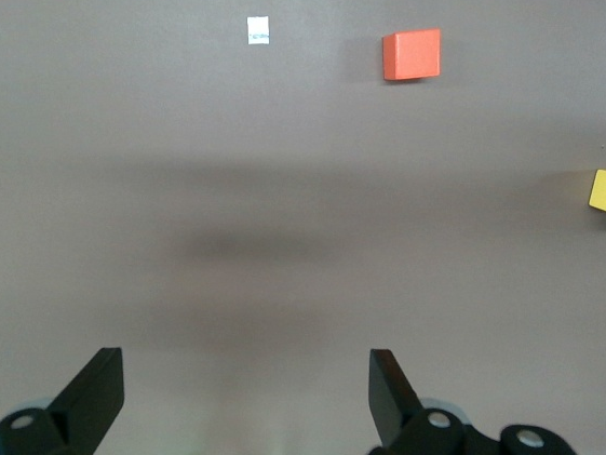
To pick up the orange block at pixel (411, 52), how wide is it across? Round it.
0.06 meters
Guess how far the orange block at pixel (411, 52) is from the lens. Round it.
0.45 meters
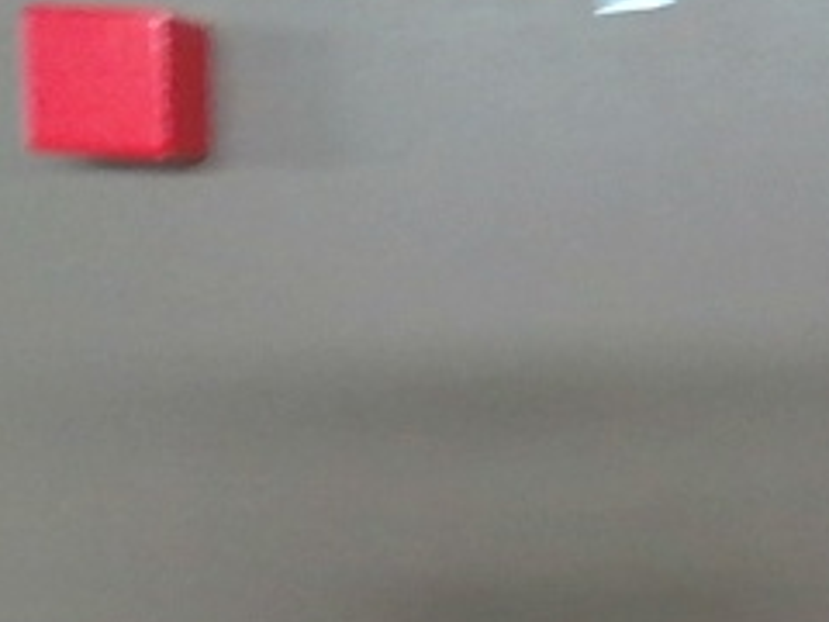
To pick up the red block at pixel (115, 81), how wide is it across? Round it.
0.06 meters
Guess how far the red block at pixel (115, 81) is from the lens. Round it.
0.45 meters
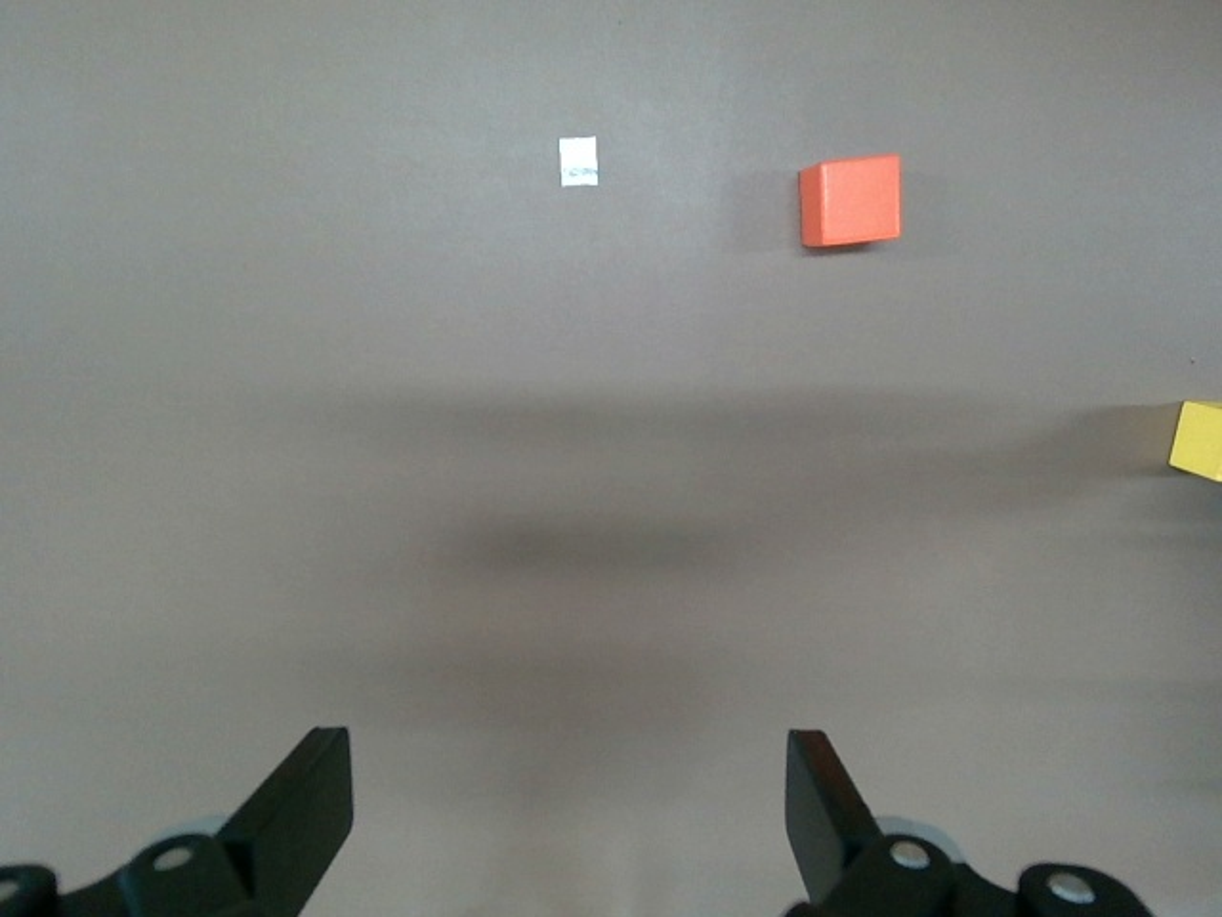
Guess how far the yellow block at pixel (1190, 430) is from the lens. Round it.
0.53 meters
